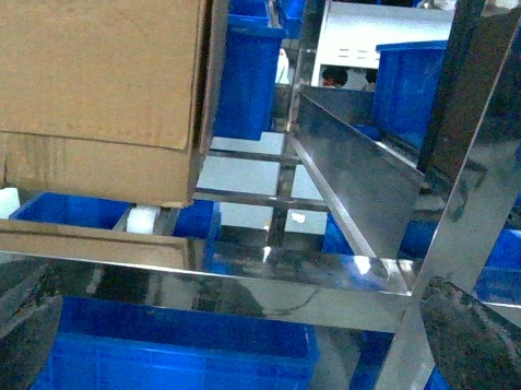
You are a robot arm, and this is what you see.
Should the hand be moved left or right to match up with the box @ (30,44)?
Left, that's it.
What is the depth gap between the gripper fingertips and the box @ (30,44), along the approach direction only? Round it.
That'd be 10 inches.
